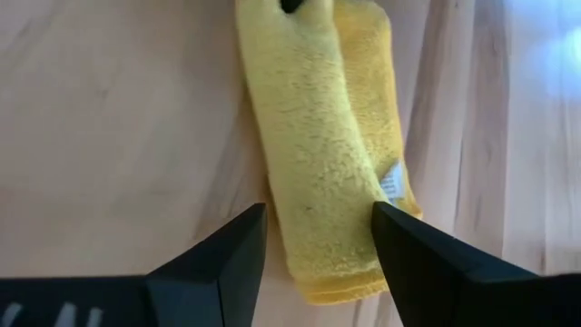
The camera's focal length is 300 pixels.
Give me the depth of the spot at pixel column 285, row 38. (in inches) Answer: Approximately 5.0 in.
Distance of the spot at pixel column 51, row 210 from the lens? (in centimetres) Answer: Roughly 10.4 cm from the viewpoint.
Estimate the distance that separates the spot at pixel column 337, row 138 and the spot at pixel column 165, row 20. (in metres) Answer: About 0.095 m.
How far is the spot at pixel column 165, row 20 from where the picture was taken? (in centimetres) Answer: Close to 13.4 cm.
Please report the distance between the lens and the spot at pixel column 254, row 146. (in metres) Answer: Roughly 0.138 m.
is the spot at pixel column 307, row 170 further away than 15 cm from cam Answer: no
